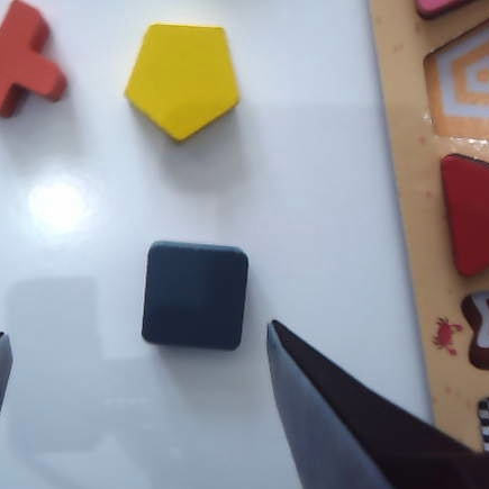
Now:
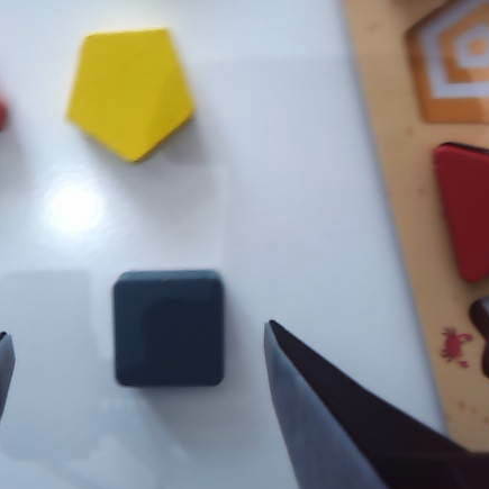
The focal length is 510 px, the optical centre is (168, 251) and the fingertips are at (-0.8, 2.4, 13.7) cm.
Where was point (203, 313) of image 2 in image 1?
[228, 282]
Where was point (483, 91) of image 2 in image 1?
[487, 113]
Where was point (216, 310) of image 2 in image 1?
[241, 280]
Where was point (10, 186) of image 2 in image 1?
[62, 150]
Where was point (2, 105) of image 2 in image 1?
[65, 76]
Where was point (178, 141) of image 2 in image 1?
[219, 128]
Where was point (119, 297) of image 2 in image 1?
[154, 261]
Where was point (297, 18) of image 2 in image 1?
[333, 34]
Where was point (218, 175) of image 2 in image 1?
[252, 165]
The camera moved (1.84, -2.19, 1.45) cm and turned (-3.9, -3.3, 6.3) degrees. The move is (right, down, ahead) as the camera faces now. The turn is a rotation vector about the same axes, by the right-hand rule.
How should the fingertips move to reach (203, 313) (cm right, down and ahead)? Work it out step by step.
Same point in image 1: (228, 282)
Lens distortion: small
With the camera's turn undone = (228, 282) rotated by (3.9, 3.3, -6.3) degrees = (259, 239)
Shift in y = 239 − 313 = -74 px
Pixels from centre = 239 − 251 = -12 px
Depth = (focal length × move down − pixels from centre × move ahead) ÷ shift = (510 × (-2.19) − (-12) × 1.45) ÷ (-74) = (-1116.9 − (-17.4)) ÷ (-74) = -1099.5 ÷ (-74) = 14.9 cm
Right of the camera = (x − centre x) × depth ÷ focal length = (203 − 168) × 14.9 ÷ 510 = 1.0 cm
Down from the camera = (y − centre y) × depth ÷ focal length = (313 − 251) × 14.9 ÷ 510 = 1.8 cm
Offset = (right, down, depth) − fingertips = (1.0, 1.8, 14.9) − (-0.8, 2.4, 13.7) = (1.8, -0.6, 1.2) cm
Between the fingers? maybe
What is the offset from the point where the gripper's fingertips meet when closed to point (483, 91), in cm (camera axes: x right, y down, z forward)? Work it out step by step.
Same point in image 1: (487, 113)
Lens distortion: small
With the camera's turn undone = (487, 113) rotated by (3.9, 3.3, -6.3) degrees = (517, 30)
Shift in y = 30 − 91 = -61 px
Pixels from centre = 30 − 251 = -221 px
Depth = (focal length × move down − pixels from centre × move ahead) ÷ shift = (510 × (-2.19) − (-221) × 1.45) ÷ (-61) = (-1116.9 − (-320.45)) ÷ (-61) = -796.45 ÷ (-61) = 13.1 cm
Right of the camera = (x − centre x) × depth ÷ focal length = (483 − 168) × 13.1 ÷ 510 = 8.1 cm
Down from the camera = (y − centre y) × depth ÷ focal length = (91 − 251) × 13.1 ÷ 510 = -4.1 cm
Offset = (right, down, depth) − fingertips = (8.1, -4.1, 13.1) − (-0.8, 2.4, 13.7) = (8.9, -6.5, -0.6) cm
Between the fingers? no
